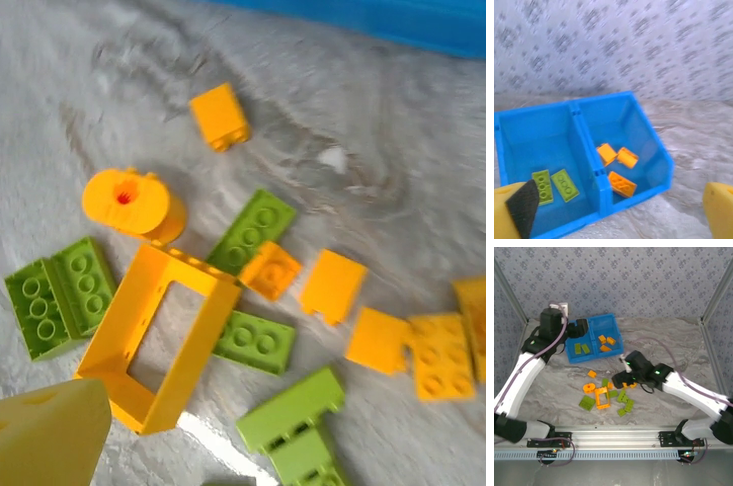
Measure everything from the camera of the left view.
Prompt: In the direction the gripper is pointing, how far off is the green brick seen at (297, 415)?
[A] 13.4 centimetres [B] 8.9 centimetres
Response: [B] 8.9 centimetres

